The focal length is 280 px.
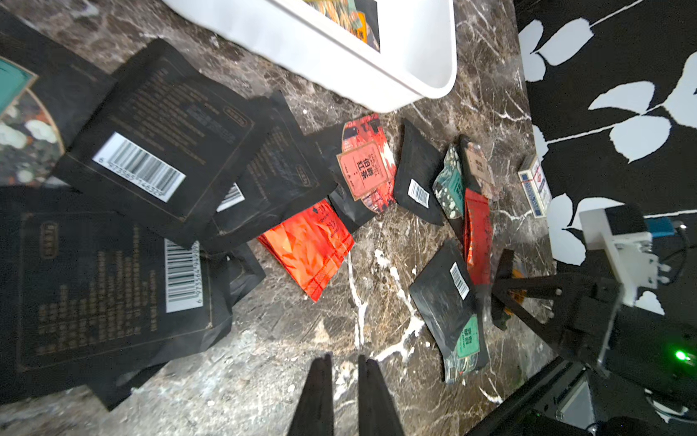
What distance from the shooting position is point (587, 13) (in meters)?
0.559

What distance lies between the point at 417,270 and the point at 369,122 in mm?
140

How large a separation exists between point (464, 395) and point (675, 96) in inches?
23.46

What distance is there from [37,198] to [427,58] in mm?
280

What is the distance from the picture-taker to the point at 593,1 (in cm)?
55.0

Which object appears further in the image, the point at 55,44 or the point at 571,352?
the point at 571,352

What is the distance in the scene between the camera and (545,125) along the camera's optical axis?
2.008ft

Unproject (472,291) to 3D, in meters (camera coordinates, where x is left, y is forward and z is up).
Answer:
(-0.141, 0.318, -0.078)

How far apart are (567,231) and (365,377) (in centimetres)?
67.2

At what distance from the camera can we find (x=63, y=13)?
0.446 ft

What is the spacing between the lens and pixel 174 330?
13.9 centimetres

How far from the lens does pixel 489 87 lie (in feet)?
1.466

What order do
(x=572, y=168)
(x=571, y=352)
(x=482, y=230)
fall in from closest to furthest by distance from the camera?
(x=571, y=352) → (x=482, y=230) → (x=572, y=168)

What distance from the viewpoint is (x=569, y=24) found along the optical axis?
58.1cm

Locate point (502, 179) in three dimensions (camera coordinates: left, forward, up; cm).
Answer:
(-23.8, 43.0, 5.6)

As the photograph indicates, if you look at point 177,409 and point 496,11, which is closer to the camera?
point 177,409

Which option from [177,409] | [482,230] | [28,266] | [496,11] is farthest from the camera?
[496,11]

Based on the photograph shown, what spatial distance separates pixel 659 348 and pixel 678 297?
429 millimetres

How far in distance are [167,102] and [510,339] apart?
0.441m

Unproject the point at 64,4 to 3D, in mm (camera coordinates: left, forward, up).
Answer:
(138, 136, 97)

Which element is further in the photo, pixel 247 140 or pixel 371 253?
pixel 371 253

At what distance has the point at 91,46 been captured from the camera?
0.141m

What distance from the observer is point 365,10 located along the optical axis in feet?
0.828
